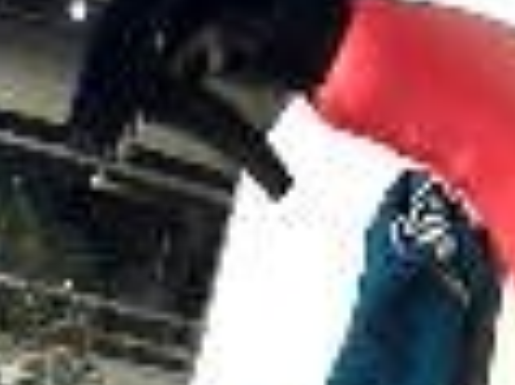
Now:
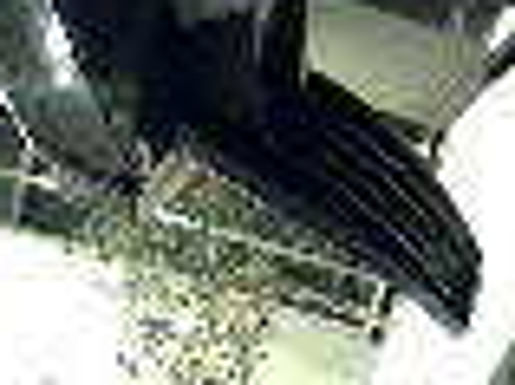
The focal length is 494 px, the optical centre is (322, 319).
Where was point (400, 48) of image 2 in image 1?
hidden
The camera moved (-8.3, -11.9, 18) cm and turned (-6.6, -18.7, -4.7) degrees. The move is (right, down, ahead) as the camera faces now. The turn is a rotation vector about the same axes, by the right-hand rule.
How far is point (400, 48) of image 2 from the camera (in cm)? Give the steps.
Same point in image 1: hidden, so can't triangulate
Estimated depth ~ 266.4 cm
